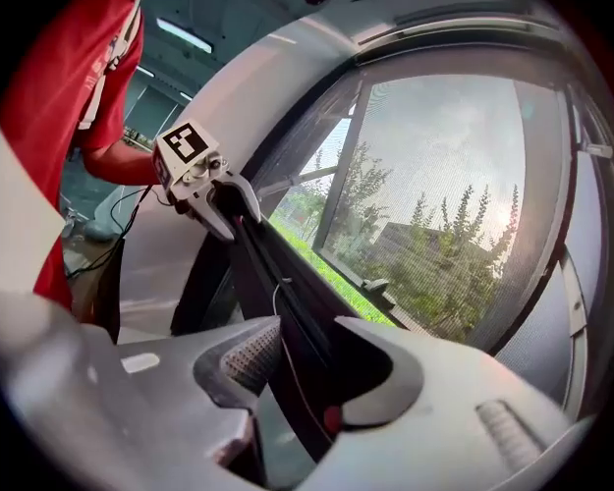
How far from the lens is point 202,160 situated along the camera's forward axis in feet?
0.57

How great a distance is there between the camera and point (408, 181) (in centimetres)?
36.5

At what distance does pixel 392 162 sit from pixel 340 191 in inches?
8.72

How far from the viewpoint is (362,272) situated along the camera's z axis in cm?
49.5

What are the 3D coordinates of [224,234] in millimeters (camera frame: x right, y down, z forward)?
(-117, -16, 196)

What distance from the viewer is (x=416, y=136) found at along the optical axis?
1.061ft

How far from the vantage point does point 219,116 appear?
28.9 cm

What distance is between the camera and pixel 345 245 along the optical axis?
56.1 cm

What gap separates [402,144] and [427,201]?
0.20 metres

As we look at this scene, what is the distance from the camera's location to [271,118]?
0.36 m

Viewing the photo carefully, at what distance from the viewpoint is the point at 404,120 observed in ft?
1.11

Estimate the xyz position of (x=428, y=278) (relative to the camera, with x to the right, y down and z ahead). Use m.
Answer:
(0.319, 0.086, 0.325)

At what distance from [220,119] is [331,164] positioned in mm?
397

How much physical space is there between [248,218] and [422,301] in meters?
0.47

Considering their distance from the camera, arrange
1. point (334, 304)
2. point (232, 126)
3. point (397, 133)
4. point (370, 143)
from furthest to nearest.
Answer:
point (370, 143)
point (397, 133)
point (232, 126)
point (334, 304)

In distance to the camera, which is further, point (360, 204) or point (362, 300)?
point (360, 204)

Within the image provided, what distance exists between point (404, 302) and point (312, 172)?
0.51 metres

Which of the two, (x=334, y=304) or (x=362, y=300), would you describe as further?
(x=362, y=300)

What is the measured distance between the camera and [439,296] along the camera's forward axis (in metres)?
0.30

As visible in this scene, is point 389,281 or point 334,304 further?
point 389,281

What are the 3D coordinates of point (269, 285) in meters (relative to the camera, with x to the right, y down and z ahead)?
(-0.036, 0.038, 0.139)

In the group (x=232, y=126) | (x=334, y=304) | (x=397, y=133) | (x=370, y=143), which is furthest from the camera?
(x=370, y=143)

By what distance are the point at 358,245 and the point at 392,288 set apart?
0.19m
